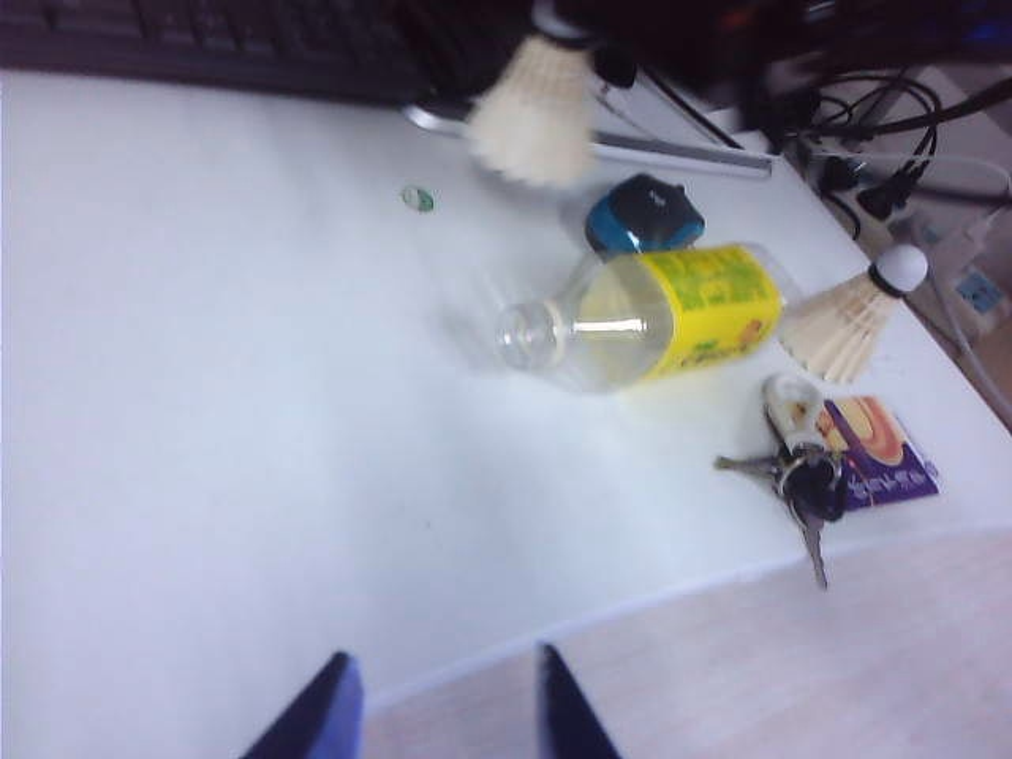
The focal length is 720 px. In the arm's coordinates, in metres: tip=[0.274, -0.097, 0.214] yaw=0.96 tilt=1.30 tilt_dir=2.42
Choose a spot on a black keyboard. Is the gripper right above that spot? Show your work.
Black keyboard: pixel (373, 51)
Spot straight below the gripper: below the image
Error right in the image ≈ -0.048 m
Error up in the image ≈ 0.381 m
Image right, in the arm's axes = (cos(yaw), sin(yaw)) = (cos(0.96), sin(0.96)) = (0.574, 0.819)
Image up, in the arm's axes = (-sin(yaw), cos(yaw)) = (-0.819, 0.574)
Move = error right × image right + error up × image up = -0.048 × (0.574, 0.819) + 0.381 × (-0.819, 0.574) = (-0.340, 0.179) m
Target = tip + move = (0.274, -0.097) + (-0.340, 0.179) = (-0.066, 0.082) m
Distance to move = √((-0.340)² + 0.179²) = 0.384 m
Lined up (within 0.02 m)? 0.384 ≥ 0.02, so no
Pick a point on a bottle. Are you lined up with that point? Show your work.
Bottle: pixel (634, 317)
Spot straight below the gripper: below the image
Error right in the image ≈ 0.098 m
Error up in the image ≈ 0.210 m
Image right, in the arm's axes = (cos(yaw), sin(yaw)) = (cos(0.96), sin(0.96)) = (0.574, 0.819)
Image up, in the arm's axes = (-sin(yaw), cos(yaw)) = (-0.819, 0.574)
Move = error right × image right + error up × image up = 0.098 × (0.574, 0.819) + 0.210 × (-0.819, 0.574) = (-0.116, 0.201) m
Target = tip + move = (0.274, -0.097) + (-0.116, 0.201) = (0.158, 0.104) m
Distance to move = √((-0.116)² + 0.201²) = 0.232 m
Lined up (within 0.02 m)? 0.232 ≥ 0.02, so no
